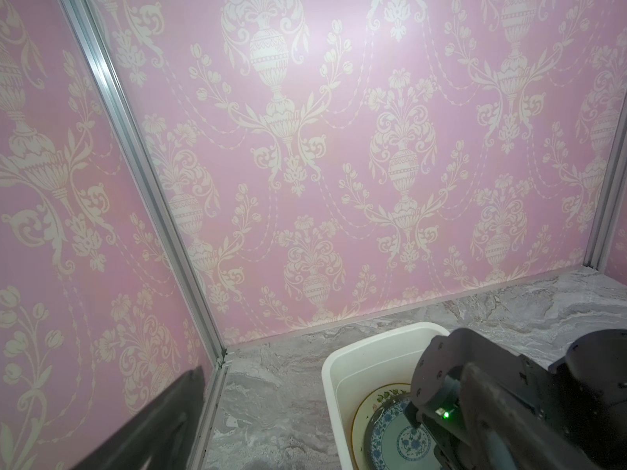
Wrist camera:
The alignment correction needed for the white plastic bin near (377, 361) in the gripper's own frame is 8.9 cm right and 33.0 cm down.
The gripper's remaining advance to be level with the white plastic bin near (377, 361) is 27.1 cm.
